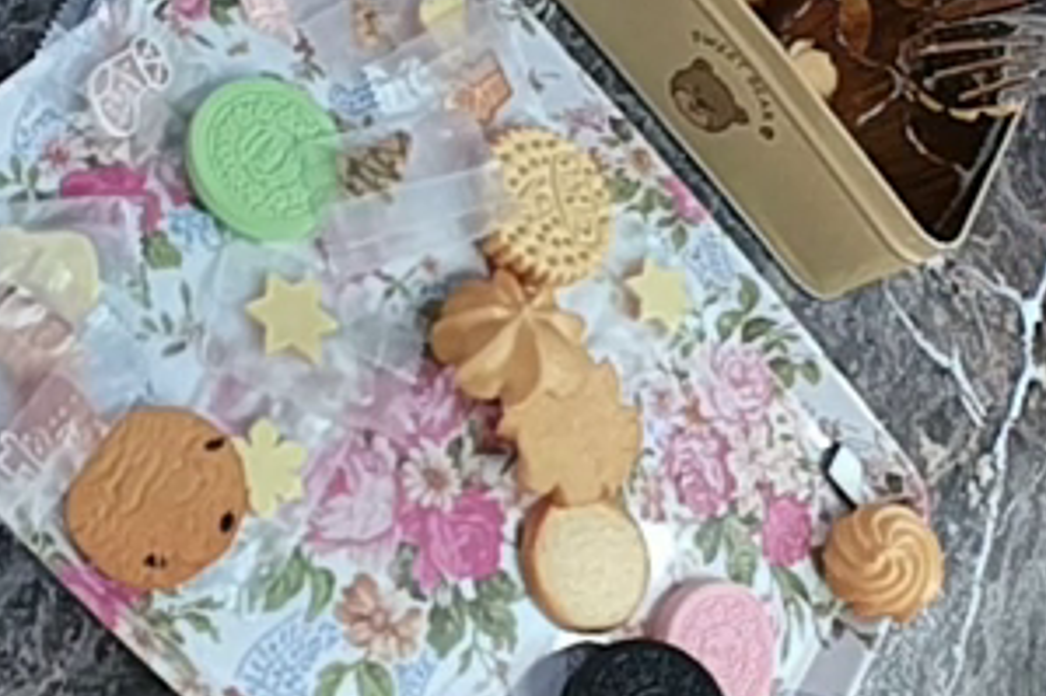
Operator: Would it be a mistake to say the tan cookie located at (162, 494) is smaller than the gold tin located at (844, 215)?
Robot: no
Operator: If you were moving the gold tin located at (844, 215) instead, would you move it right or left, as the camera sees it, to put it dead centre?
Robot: left
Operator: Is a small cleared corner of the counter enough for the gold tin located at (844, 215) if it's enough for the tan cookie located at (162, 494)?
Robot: no
